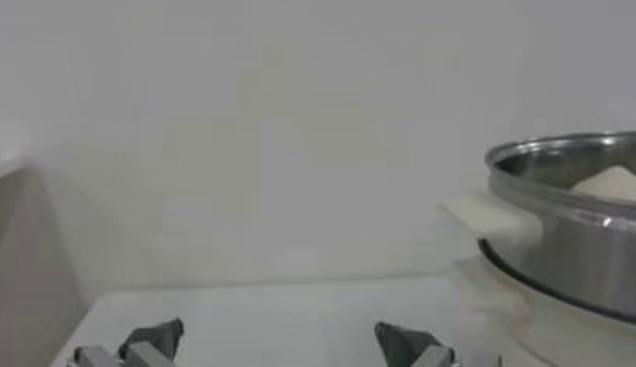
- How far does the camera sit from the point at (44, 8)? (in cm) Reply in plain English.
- The depth of the point at (44, 8) is 61.9cm.
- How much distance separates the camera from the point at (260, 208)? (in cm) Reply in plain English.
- Seen from the camera, the point at (260, 208) lies at a depth of 69.1cm.
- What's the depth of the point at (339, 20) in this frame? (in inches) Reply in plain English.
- Along the camera's viewing axis, the point at (339, 20) is 25.6in out.
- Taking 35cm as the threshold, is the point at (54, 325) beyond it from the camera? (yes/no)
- Yes.
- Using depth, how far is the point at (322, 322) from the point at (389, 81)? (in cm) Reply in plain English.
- distance from the point at (322, 322) to the point at (389, 81) is roughly 31.5cm
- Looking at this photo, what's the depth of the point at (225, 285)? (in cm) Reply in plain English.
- The distance from the camera to the point at (225, 285) is 70.7cm.
